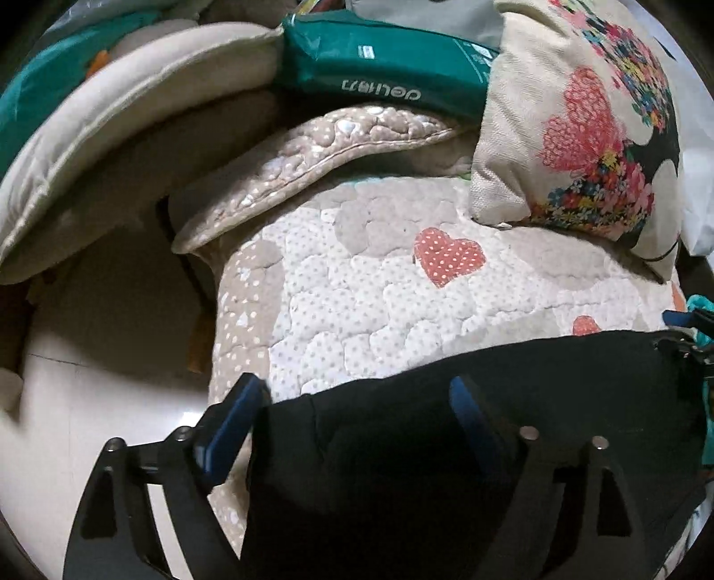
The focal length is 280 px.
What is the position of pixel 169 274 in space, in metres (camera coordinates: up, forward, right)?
(0.059, 0.511, -0.419)

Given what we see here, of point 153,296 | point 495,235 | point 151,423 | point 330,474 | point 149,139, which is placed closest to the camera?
point 330,474

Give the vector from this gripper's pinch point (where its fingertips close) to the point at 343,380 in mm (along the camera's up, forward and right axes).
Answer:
(0, -16, -5)

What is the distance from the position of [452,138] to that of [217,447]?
251 mm

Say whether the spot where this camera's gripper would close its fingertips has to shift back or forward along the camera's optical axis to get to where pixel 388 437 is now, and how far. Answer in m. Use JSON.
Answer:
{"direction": "back", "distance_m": 0.039}

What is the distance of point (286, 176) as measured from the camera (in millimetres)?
155

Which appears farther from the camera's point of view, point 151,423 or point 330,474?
point 151,423

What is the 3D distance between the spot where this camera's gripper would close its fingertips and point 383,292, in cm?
4.1

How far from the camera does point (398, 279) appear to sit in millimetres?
138

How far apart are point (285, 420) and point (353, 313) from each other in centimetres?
5.8

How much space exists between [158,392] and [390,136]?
0.531 metres

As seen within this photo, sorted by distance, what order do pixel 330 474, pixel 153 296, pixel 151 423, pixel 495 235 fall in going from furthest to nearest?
pixel 153 296 → pixel 151 423 → pixel 495 235 → pixel 330 474

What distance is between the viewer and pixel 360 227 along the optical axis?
15.4cm

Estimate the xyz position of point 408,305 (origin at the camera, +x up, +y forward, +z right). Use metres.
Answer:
(-0.002, 0.131, 0.025)

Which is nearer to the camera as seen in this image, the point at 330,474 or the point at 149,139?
the point at 330,474

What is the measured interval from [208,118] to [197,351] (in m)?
0.345

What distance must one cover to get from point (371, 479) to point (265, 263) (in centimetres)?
11.8

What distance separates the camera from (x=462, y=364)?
11.4cm

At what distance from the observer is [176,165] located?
0.133 m

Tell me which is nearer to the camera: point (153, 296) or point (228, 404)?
point (228, 404)

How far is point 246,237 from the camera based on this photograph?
15.7 cm

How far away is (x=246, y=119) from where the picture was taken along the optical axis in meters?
0.148

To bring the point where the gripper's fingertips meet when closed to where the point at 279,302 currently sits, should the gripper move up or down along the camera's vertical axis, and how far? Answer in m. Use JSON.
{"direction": "up", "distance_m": 0.034}

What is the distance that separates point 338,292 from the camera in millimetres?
133

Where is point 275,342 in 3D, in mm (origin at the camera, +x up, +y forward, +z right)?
(-20, 124, -38)

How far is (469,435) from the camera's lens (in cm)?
8.4

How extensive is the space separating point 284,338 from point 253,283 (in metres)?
0.039
